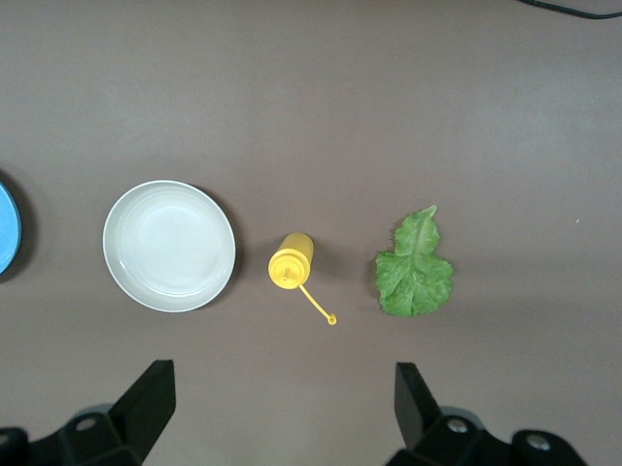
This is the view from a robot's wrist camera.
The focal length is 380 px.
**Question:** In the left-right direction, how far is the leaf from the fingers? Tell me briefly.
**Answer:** Probably 16.0cm to the right.

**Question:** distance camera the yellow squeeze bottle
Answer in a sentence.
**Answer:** It's about 41.7cm away.

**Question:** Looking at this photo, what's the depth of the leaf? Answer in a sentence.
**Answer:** It's 55.0cm away.

